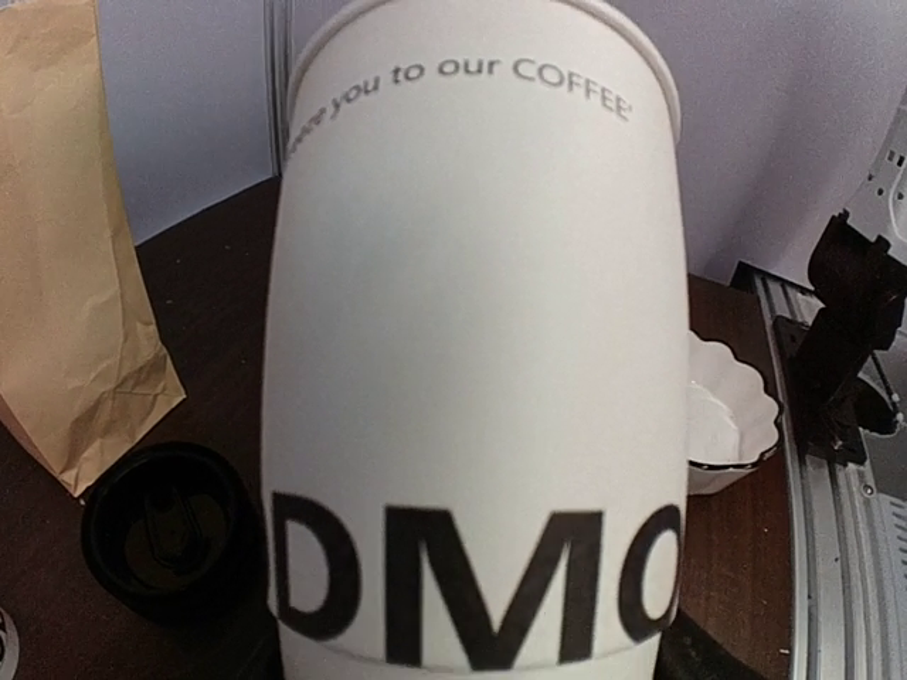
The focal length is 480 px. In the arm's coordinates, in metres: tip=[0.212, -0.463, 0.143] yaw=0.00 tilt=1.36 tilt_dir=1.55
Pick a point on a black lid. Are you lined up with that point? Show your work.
Black lid: pixel (172, 530)
Spot straight below the gripper: (471, 601)
Offset right in the picture ≈ -0.140 m
Offset up in the picture ≈ 0.060 m
Picture right, in the arm's axes = (cos(yaw), sin(yaw)) = (cos(0.00), sin(0.00)) = (1.000, 0.000)
Picture up, in the arm's axes = (-sin(yaw), cos(yaw)) = (0.000, 1.000)
Move = offset right * picture right + offset up * picture up = -0.140 * (1.000, 0.000) + 0.060 * (0.000, 1.000) = (-0.140, 0.060) m
Target = tip + move = (0.212, -0.463) + (-0.140, 0.060) = (0.072, -0.403) m
Distance to move = sqrt((-0.140)^2 + 0.060^2) = 0.152 m
Lined up (within 0.02 m)? 0.152 >= 0.02, so no
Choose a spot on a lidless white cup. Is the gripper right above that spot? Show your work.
Lidless white cup: pixel (474, 466)
Spot straight below the gripper: (471, 601)
Offset right in the picture ≈ -0.005 m
Offset up in the picture ≈ -0.013 m, ignoring height (the point only appears above the landing spot because of the viewpoint)
Picture right, in the arm's axes = (cos(yaw), sin(yaw)) = (cos(0.00), sin(0.00)) = (1.000, 0.000)
Picture up, in the arm's axes = (-sin(yaw), cos(yaw)) = (0.000, 1.000)
Move = offset right * picture right + offset up * picture up = -0.005 * (1.000, 0.000) + (-0.013) * (0.000, 1.000) = (-0.005, -0.013) m
Target = tip + move = (0.212, -0.463) + (-0.005, -0.013) = (0.207, -0.476) m
Distance to move = sqrt((-0.005)^2 + (-0.013)^2) = 0.014 m
Lined up (within 0.02 m)? 0.014 < 0.02, so yes
